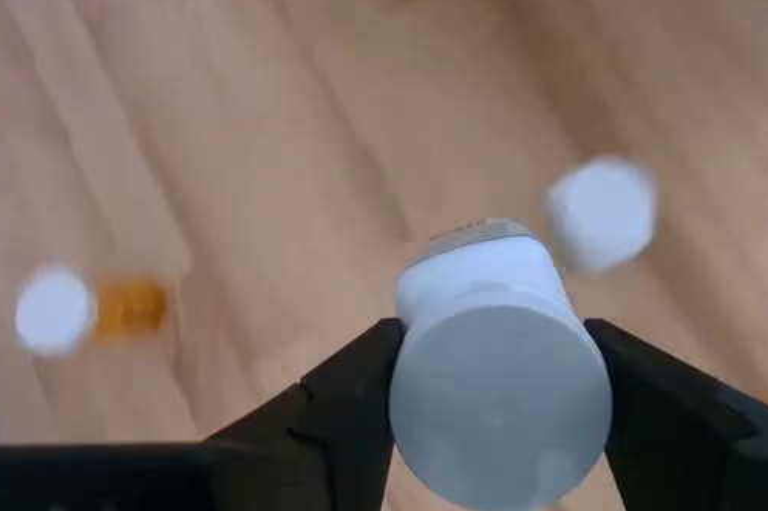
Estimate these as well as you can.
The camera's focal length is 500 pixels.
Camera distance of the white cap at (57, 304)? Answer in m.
roughly 0.270 metres
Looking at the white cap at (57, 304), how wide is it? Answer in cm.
roughly 4.7 centimetres
